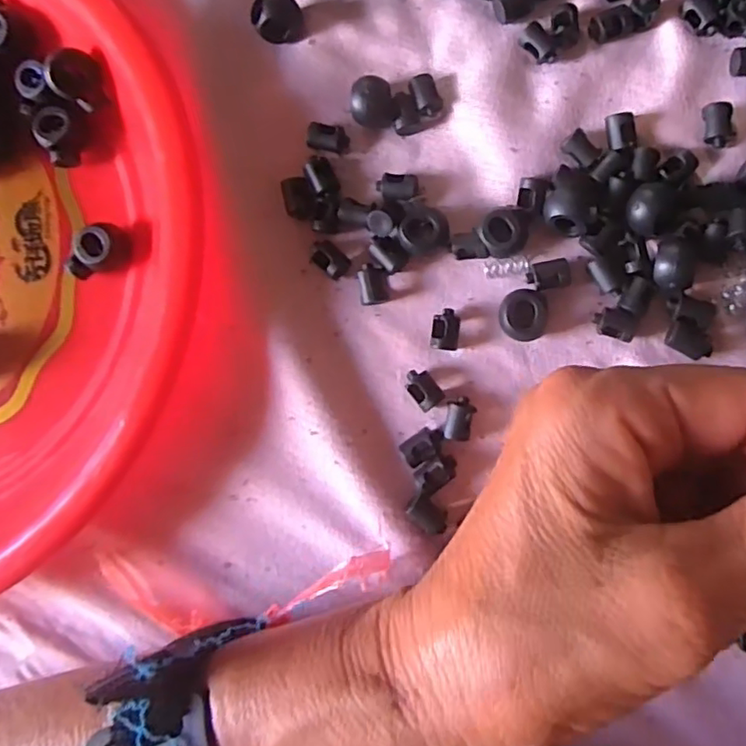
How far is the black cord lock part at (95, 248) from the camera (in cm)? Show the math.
Edges: (69, 253), (131, 253)
True size: about 2.3 cm
Size in pixels = 131 - 69 = 62 px
Focal length: about 600 px
Distance from the camera = focal length * true size / size in pixels = 600 * 2.3 / 62 = 22.3 cm
